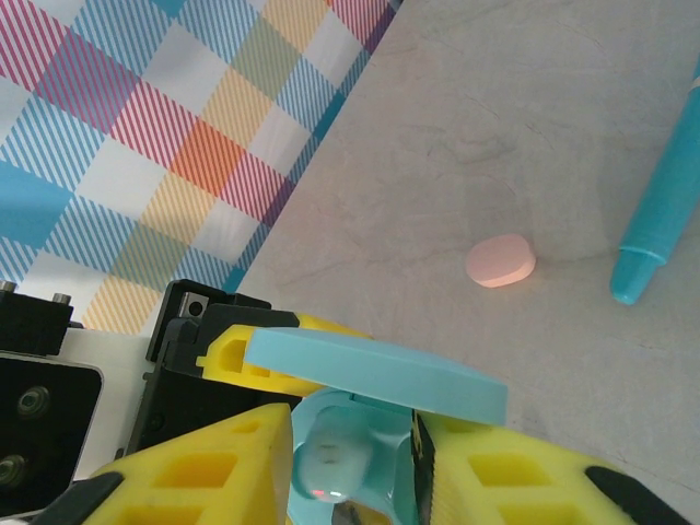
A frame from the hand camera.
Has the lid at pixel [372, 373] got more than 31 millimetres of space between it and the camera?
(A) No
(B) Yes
B
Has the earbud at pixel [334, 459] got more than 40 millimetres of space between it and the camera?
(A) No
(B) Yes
B
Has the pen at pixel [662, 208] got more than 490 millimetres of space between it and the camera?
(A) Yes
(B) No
B
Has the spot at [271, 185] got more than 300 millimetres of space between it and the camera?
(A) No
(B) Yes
B
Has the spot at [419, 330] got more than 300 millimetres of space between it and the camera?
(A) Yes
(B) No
A
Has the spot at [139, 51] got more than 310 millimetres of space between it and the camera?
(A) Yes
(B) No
A
